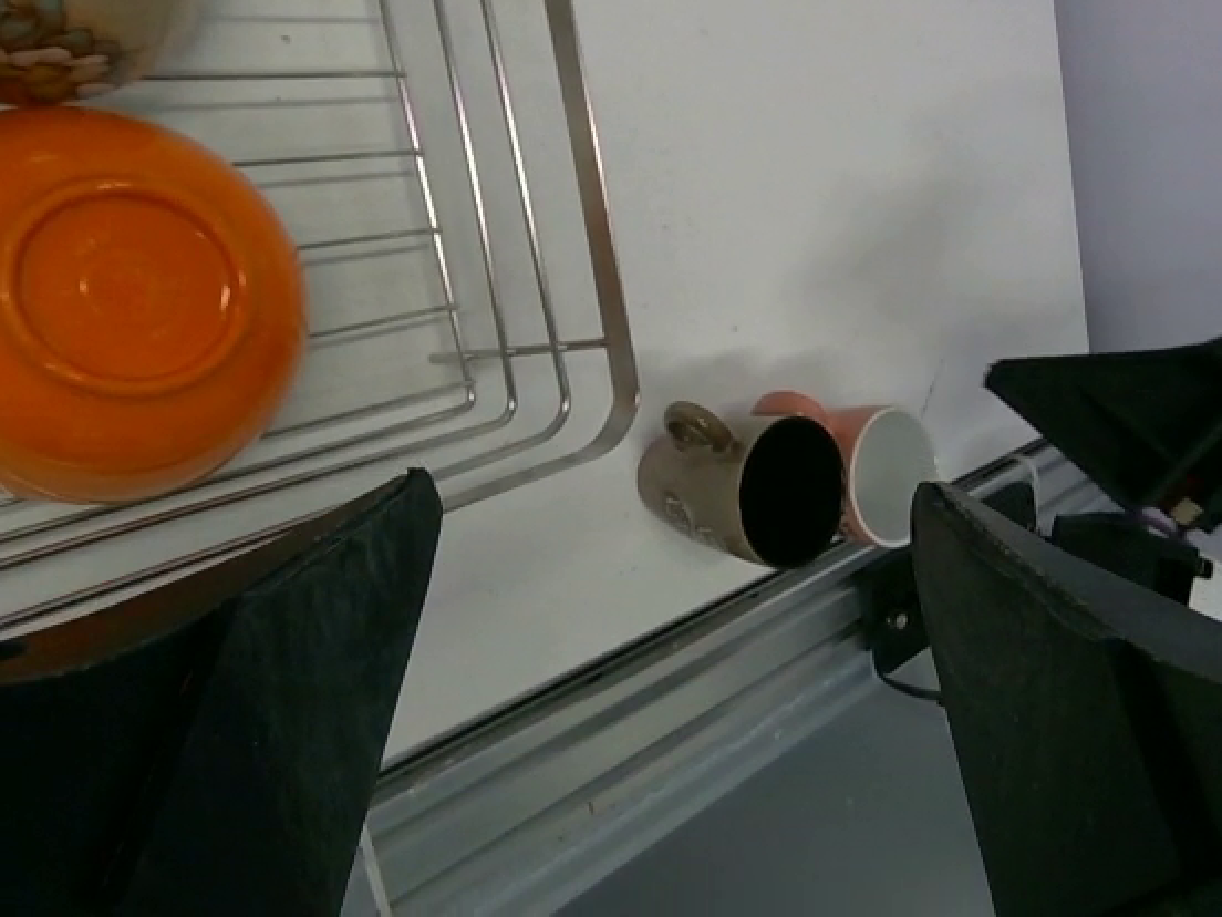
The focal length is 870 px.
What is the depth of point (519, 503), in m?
0.39
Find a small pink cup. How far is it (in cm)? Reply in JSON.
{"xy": [888, 450], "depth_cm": 43.7}
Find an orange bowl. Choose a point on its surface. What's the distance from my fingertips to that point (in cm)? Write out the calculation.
Where the fingertips would meet: at (670, 494), depth ≈ 14.9 cm
Orange bowl: at (149, 269), depth ≈ 22.4 cm
Forward = object depth - fingertip depth = 22.4 - 14.9 = 7.5 cm
Right of the fingertips ≈ -13.9 cm
Down from the fingertips ≈ -4.9 cm
Straight-line distance = sqrt(forward^2 + right^2 + down^2) = sqrt(7.5^2 + (-13.9)^2 + (-4.9)^2) = 16.5 cm
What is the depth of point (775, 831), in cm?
48.9
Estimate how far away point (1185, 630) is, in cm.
8.4
